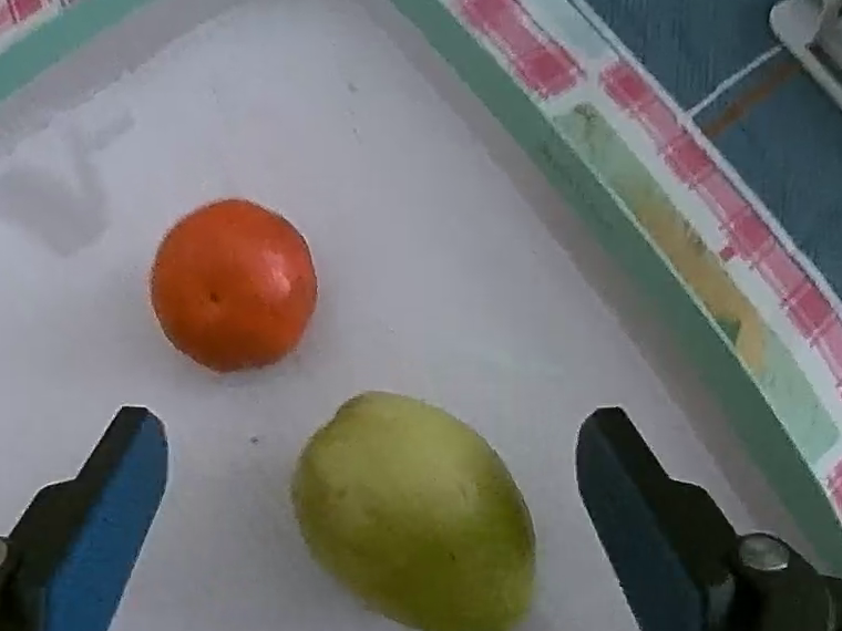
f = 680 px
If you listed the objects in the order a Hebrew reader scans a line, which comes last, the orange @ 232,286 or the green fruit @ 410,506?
the orange
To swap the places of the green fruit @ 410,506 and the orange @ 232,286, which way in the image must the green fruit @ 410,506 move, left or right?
left
